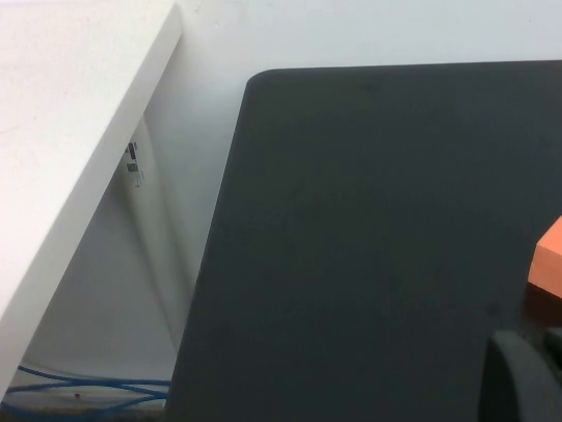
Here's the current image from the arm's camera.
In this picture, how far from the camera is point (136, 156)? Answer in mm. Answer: 593
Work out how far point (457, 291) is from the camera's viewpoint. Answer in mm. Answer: 394
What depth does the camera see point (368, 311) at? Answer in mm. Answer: 388
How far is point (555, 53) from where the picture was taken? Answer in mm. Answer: 590
